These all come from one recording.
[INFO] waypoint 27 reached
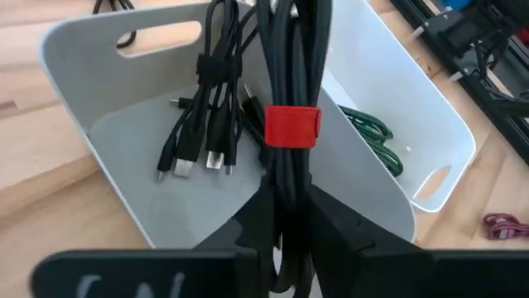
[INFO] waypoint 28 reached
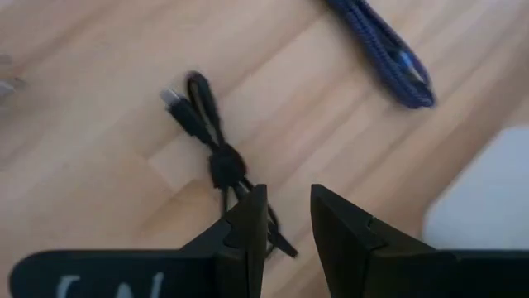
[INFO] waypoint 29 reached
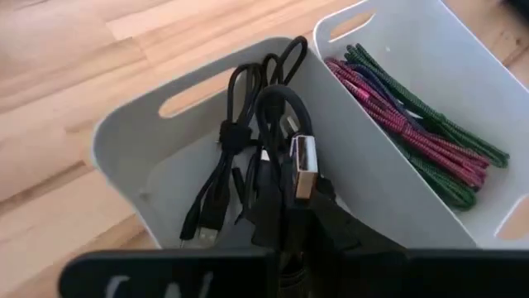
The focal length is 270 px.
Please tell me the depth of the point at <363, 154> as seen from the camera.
Estimated at 17.8 cm.
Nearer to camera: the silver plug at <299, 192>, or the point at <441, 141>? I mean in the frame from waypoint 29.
the silver plug at <299, 192>
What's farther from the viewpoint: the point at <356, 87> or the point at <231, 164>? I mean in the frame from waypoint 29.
The point at <356, 87> lies farther out.
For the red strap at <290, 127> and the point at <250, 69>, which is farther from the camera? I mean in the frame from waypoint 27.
The point at <250, 69> is farther.
